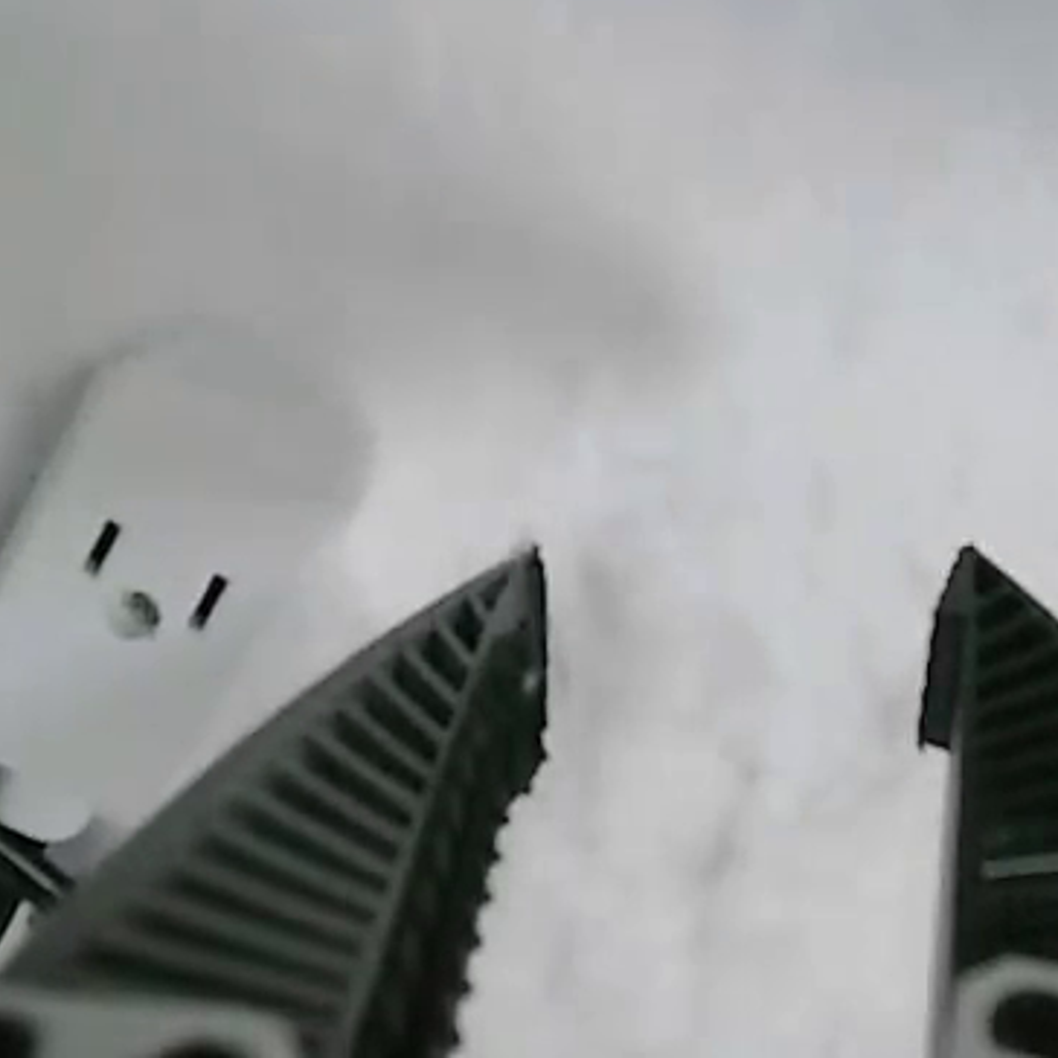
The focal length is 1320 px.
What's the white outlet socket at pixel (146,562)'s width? Somewhere near 2.7cm.
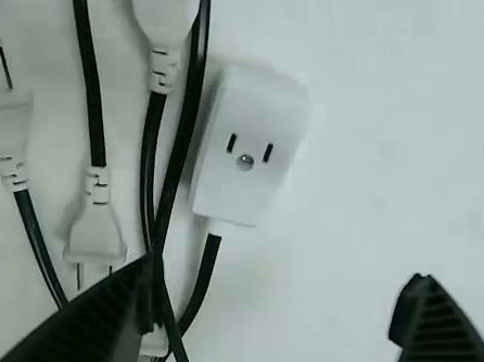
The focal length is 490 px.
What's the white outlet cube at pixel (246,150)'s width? Somewhere near 3.1cm.
